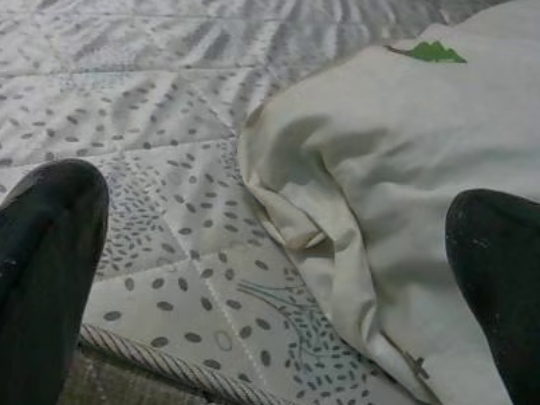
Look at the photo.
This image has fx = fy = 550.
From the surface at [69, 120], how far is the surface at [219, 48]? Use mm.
205 mm
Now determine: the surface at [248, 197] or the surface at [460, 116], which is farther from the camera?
The surface at [248, 197]
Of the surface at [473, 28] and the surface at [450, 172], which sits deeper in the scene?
The surface at [473, 28]
